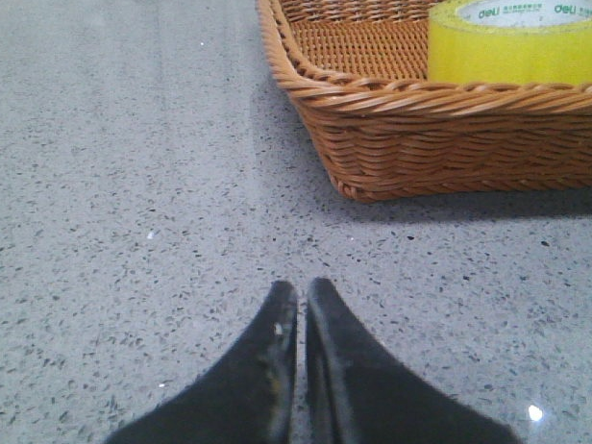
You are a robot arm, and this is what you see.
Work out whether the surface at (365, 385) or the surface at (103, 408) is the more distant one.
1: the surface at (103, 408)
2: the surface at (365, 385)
1
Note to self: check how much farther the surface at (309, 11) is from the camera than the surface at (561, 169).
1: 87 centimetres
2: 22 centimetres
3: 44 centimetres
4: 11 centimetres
2
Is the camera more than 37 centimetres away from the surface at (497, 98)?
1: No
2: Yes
1
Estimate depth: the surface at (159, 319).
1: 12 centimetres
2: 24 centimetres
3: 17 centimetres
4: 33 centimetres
3
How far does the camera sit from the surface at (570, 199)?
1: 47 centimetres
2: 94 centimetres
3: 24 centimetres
3
